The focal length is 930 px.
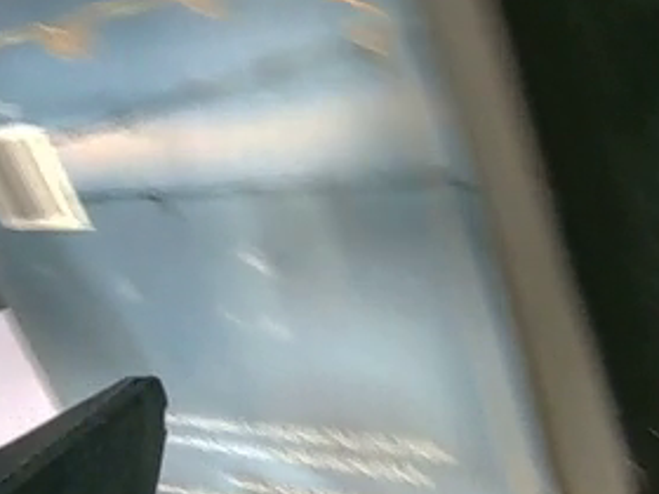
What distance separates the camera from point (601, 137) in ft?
0.431

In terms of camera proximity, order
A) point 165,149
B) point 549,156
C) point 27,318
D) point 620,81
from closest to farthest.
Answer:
point 620,81
point 549,156
point 165,149
point 27,318

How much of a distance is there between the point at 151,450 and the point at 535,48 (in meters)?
0.084

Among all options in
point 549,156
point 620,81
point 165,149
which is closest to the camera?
point 620,81

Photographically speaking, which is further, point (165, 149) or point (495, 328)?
point (165, 149)

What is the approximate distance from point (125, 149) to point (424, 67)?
0.227 feet

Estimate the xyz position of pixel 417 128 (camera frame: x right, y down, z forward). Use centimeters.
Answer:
(1.3, -1.7, 13.2)

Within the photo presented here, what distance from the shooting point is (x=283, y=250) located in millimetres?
162

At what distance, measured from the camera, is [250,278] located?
0.171 metres

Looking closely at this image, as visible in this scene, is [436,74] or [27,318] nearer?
[436,74]

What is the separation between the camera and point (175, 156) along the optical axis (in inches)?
6.56

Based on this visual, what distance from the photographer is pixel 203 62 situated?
15.2cm

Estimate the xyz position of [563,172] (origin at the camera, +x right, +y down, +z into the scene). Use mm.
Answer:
(37, -12, 143)

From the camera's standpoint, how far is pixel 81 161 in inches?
7.25

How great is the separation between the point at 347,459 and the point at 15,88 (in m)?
0.096

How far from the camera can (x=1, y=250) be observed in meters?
0.218

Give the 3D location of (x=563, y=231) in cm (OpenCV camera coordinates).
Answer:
(3.9, -0.3, 15.0)

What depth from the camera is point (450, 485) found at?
167 mm

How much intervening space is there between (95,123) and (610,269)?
0.317ft

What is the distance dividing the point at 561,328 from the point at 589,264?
0.038ft

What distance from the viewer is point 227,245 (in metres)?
0.171

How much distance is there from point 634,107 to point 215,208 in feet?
0.252

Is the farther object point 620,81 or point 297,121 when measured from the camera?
point 297,121
